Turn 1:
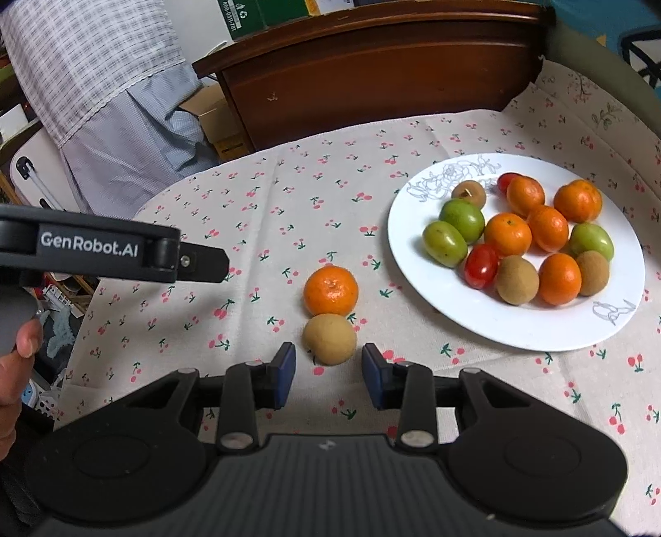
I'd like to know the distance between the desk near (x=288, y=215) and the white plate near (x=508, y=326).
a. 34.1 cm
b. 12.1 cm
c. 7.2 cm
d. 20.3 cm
d
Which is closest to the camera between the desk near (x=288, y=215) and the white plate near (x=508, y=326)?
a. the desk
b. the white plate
b
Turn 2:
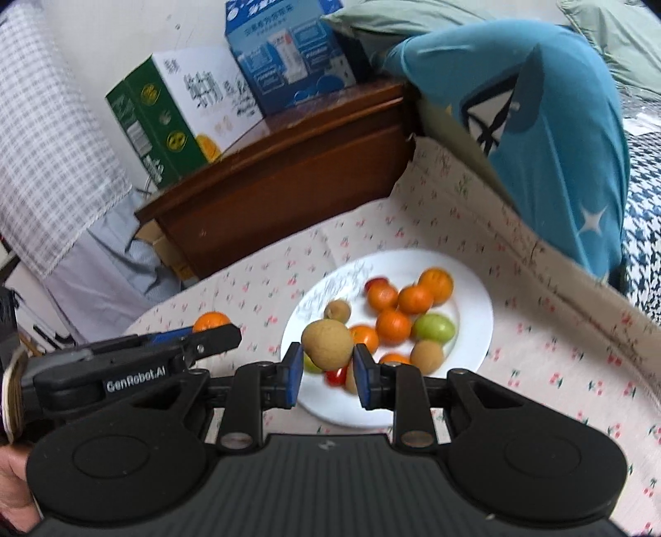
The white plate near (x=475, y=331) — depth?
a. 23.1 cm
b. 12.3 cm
a
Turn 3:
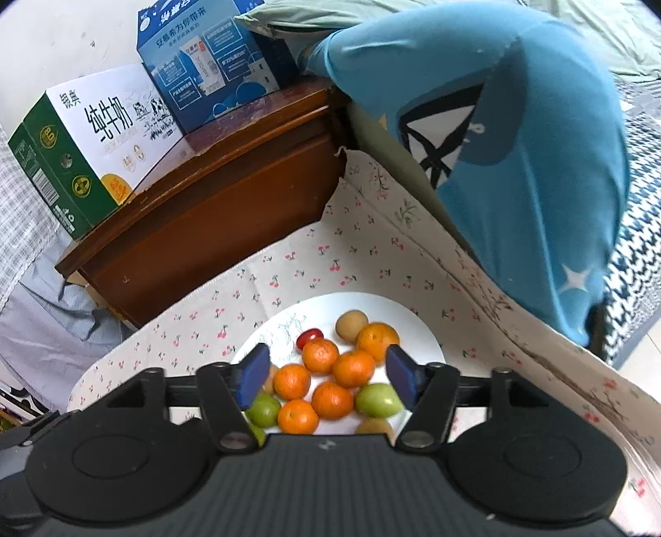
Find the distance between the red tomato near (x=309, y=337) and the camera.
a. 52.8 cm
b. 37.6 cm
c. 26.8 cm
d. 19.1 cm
c
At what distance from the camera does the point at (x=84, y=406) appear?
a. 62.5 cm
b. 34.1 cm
b
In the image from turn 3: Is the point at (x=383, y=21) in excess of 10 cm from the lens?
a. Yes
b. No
a
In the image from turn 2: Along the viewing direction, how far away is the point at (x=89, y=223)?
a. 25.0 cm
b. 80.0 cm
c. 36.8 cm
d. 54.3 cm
d
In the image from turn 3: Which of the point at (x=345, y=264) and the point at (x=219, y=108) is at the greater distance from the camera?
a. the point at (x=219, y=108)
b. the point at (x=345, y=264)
a
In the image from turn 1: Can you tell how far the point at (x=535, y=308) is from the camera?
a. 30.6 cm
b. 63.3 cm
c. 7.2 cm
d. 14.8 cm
d
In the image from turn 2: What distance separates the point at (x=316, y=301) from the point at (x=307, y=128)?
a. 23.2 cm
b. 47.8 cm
a
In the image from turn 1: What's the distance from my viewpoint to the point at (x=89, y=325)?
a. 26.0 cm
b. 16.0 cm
a
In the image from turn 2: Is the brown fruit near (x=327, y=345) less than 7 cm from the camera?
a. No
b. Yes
a
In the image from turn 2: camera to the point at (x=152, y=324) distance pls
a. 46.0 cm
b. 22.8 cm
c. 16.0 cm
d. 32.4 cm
a
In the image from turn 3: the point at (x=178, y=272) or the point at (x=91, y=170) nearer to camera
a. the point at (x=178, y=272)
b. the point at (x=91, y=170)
b
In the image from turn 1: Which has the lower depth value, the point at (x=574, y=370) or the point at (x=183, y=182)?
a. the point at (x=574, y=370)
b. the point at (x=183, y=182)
a
